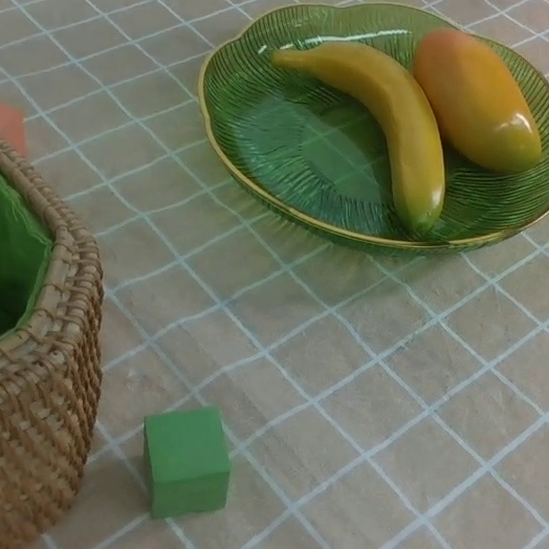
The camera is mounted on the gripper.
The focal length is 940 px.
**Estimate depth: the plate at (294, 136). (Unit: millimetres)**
675 millimetres

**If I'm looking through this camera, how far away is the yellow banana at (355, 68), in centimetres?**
67.0 centimetres

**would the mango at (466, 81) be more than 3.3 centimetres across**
Yes

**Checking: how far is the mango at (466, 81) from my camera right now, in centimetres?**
64.8 centimetres

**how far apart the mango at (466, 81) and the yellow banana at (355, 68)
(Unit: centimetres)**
7.8 centimetres

